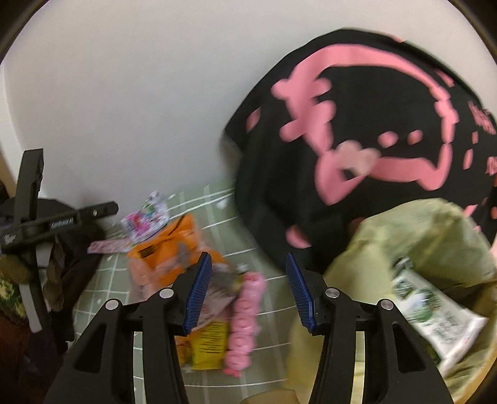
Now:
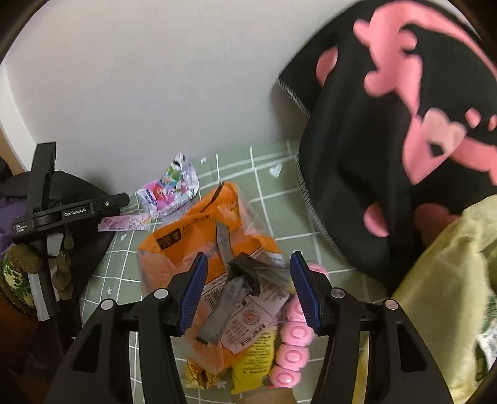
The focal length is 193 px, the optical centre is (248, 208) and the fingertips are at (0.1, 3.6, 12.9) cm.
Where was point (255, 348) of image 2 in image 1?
[208, 333]
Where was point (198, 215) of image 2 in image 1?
[166, 237]
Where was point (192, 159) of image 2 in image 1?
[164, 195]
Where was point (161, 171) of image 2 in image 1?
[139, 204]
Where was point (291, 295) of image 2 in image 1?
[237, 295]
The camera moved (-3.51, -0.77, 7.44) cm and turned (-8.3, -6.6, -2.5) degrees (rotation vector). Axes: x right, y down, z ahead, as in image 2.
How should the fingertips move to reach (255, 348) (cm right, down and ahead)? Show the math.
In image 1: (208, 333)
Lens distortion: too large to triangulate
Estimated depth ≈ 13.5 cm
Right of the camera ≈ 0.6 cm
Down from the camera ≈ 12.2 cm
Offset = (right, down, depth) − fingertips = (0.6, 12.2, 13.5) − (0.1, 3.6, 12.9) = (0.5, 8.6, 0.6) cm
Between the fingers? no
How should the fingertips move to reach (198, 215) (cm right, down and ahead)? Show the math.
In image 1: (166, 237)
Lens distortion: too large to triangulate
Estimated depth ≈ 17.0 cm
Right of the camera ≈ -4.6 cm
Down from the camera ≈ 0.6 cm
Offset = (right, down, depth) − fingertips = (-4.6, 0.6, 17.0) − (0.1, 3.6, 12.9) = (-4.7, -3.0, 4.1) cm
Between the fingers? no
